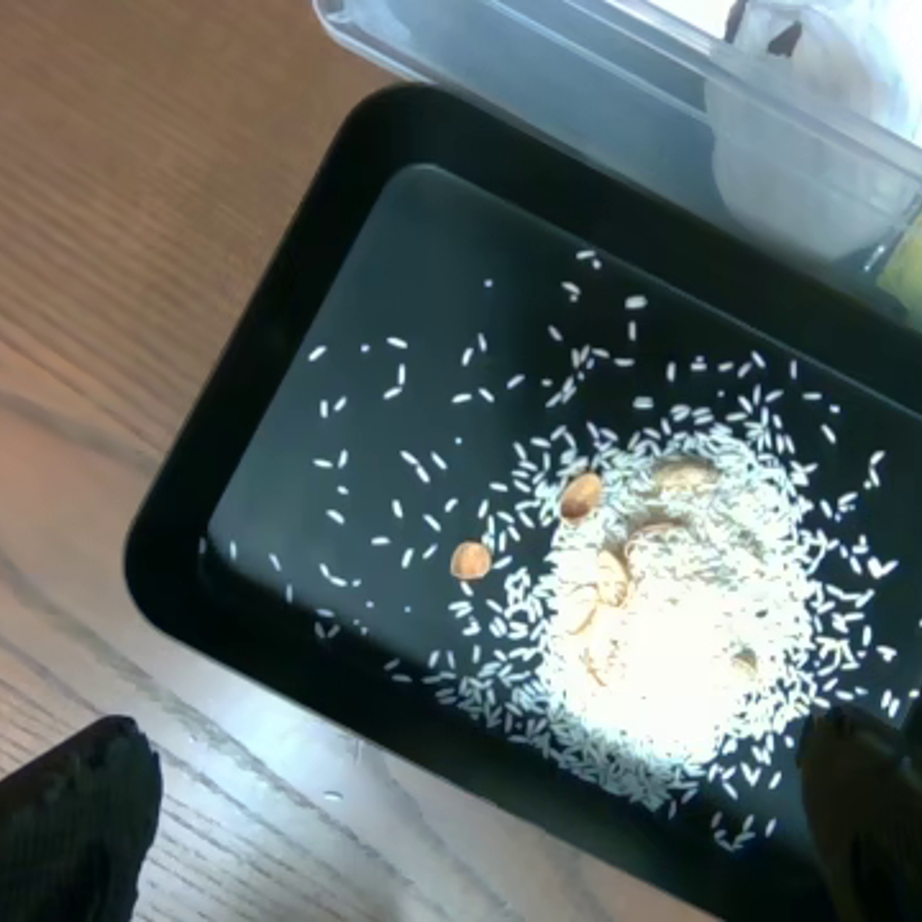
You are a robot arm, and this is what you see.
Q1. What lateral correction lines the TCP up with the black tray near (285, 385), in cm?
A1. left: 6.4 cm

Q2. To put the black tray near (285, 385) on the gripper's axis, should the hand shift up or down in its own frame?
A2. down

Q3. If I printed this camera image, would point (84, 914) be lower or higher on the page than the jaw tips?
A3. lower

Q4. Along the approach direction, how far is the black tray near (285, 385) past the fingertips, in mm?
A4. 201 mm

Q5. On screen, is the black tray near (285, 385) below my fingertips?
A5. no

